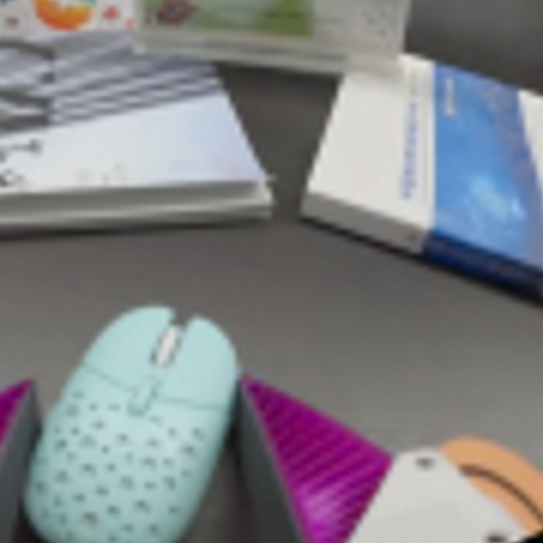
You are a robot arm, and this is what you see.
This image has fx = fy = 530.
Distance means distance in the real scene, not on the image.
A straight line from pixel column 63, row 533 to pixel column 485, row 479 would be 16.7 centimeters long.
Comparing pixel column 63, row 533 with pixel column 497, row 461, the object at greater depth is pixel column 497, row 461.
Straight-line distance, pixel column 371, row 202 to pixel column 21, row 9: 32.6 centimeters.
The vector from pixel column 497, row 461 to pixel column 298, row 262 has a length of 14.4 centimeters.
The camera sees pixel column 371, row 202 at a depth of 27.6 centimeters.
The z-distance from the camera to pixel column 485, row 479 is 20.0 centimeters.
